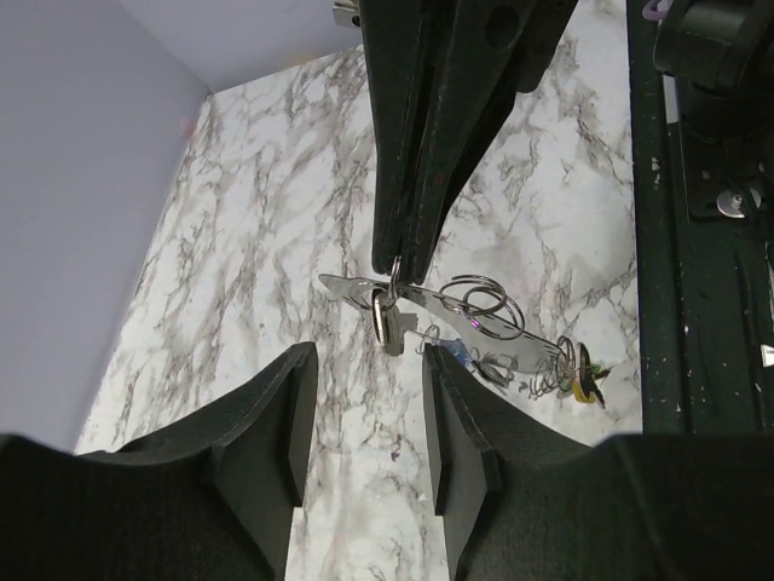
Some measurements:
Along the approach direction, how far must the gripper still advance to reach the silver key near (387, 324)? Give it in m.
Around 0.019 metres
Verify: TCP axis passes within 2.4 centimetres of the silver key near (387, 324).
Yes
